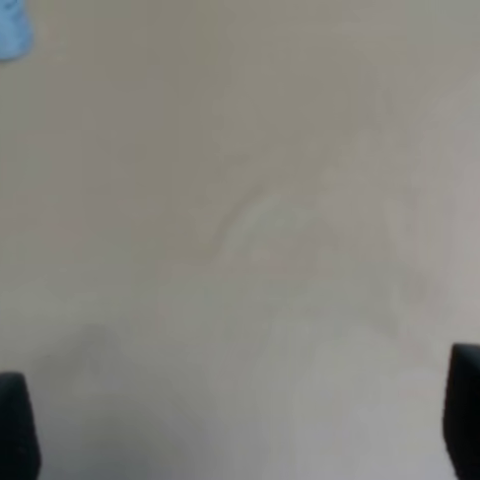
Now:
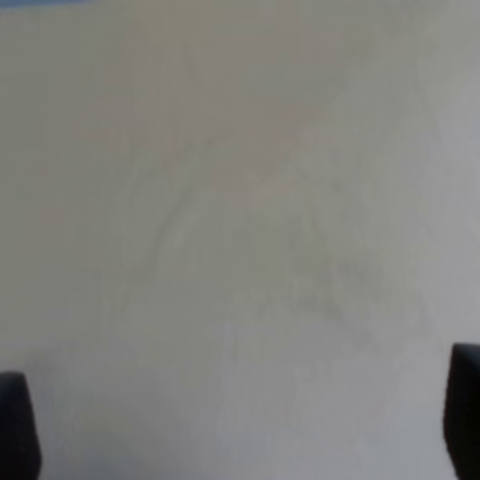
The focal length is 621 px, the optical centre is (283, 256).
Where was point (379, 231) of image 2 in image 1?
[438, 244]
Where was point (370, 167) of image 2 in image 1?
[436, 179]
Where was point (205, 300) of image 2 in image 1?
[256, 295]
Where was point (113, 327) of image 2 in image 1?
[165, 310]
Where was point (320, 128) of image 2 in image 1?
[388, 134]
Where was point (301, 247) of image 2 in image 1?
[357, 252]
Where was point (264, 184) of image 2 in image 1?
[326, 185]
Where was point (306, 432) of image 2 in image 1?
[345, 438]
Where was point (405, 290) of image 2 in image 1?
[459, 307]
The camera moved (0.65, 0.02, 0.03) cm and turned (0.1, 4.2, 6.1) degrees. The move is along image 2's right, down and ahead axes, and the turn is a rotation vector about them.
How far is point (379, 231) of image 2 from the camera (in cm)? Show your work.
In image 1: (438, 244)
Lens distortion: small
With the camera's turn undone = (438, 244) rotated by (-0.1, -4.2, -6.1) degrees = (388, 232)
Disparity in x = 388 - 379 = 9 px, too small to triangulate
Depth ≈ 44.7 cm
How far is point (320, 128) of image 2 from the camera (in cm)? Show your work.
In image 1: (388, 134)
Lens distortion: small
With the camera's turn undone = (388, 134) rotated by (-0.1, -4.2, -6.1) degrees = (328, 128)
Disparity in x = 328 - 320 = 8 px, too small to triangulate
Depth ≈ 49.8 cm
